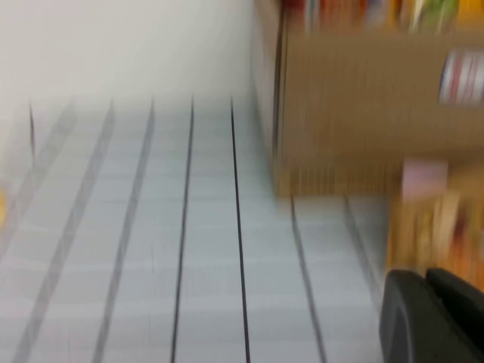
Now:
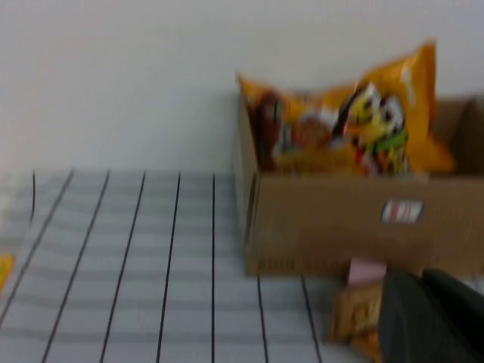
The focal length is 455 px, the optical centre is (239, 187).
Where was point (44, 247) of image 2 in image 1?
[43, 180]
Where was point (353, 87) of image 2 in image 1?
out of view
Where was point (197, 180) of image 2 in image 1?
[212, 116]
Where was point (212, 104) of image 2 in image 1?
[224, 20]
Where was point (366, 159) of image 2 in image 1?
hidden
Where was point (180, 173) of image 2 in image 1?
[193, 110]
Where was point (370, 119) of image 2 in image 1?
out of view
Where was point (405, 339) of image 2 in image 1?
on the gripper
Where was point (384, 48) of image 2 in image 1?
out of view
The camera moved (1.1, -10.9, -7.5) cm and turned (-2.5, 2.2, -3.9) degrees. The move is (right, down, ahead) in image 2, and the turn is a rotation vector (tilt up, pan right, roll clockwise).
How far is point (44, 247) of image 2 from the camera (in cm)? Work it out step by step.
Same point in image 1: (43, 180)
Lens distortion: small
With the camera's turn undone = (43, 180) rotated by (2.5, -2.2, 3.9) degrees = (23, 146)
Disparity in y = 146 - 247 = -101 px
Pixels from centre = 146 - 187 = -41 px
Depth = (focal length × move down - pixels from centre × move ahead) / disparity = (455 × (-10.9) - (-41) × (-7.5)) / (-101) = (-4959.5 - 307.5) / (-101) = -5267 / (-101) = 52.1 cm
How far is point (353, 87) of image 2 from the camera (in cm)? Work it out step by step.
Same point in image 1: out of view, so can't triangulate
Estimated depth ≈ 50.1 cm
